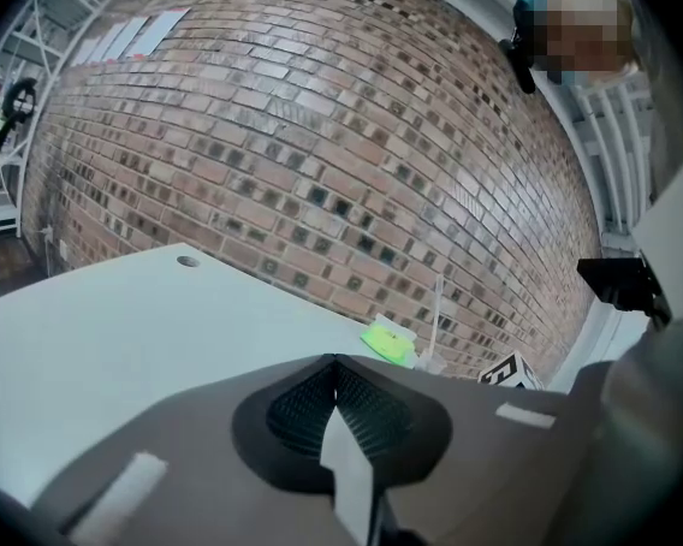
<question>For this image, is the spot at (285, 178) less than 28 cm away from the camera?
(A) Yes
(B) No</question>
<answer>(B) No</answer>
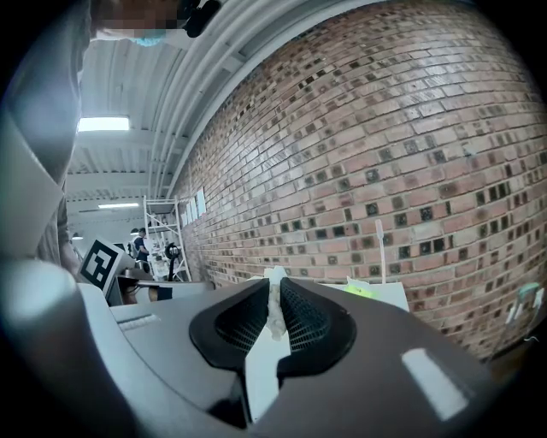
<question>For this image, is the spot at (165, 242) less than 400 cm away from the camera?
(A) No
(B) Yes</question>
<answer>(B) Yes</answer>
